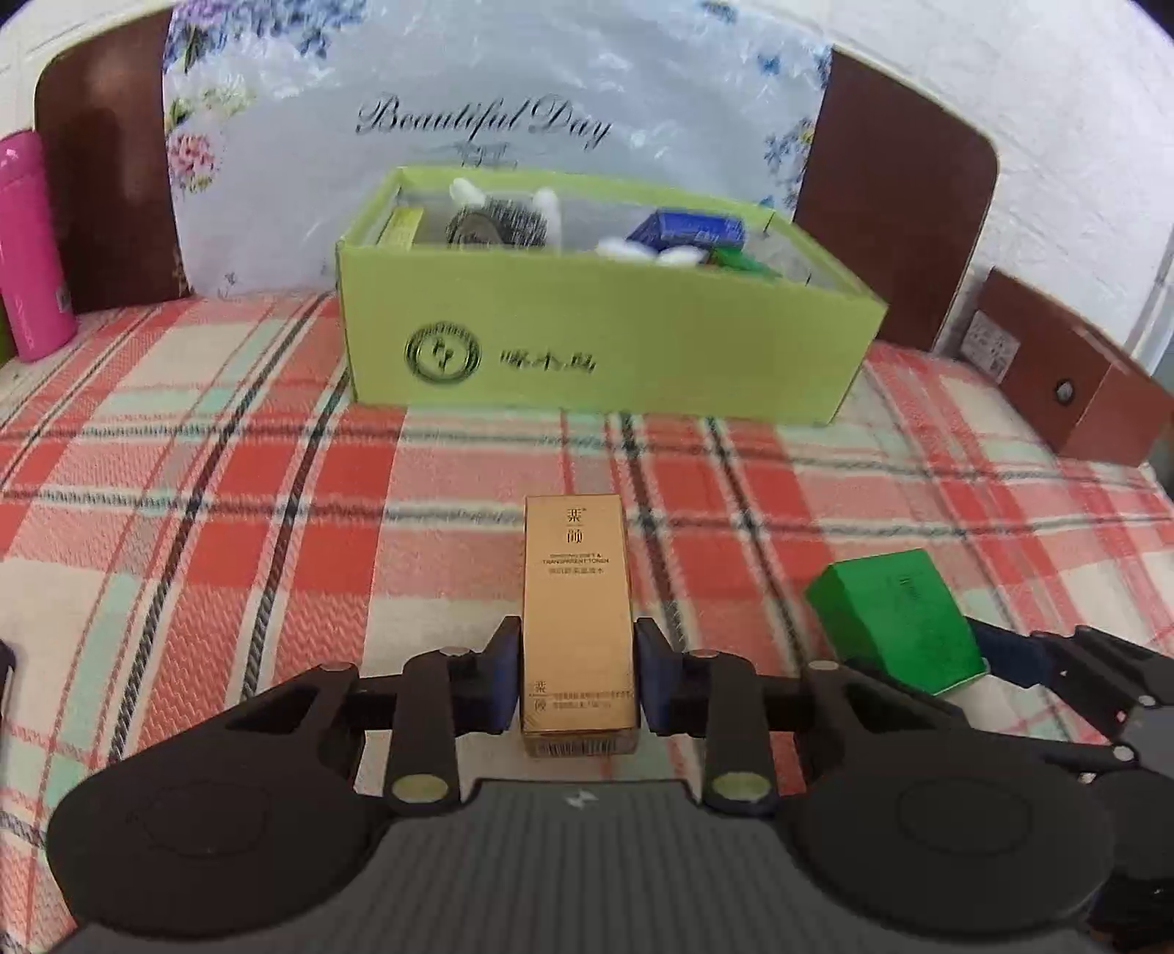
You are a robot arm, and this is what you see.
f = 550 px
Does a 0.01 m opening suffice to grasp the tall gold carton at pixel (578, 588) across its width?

no

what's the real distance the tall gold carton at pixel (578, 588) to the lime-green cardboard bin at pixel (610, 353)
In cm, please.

14.5 cm

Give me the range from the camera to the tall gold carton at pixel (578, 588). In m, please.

0.143 m

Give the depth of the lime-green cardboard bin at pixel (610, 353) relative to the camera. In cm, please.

25.4 cm

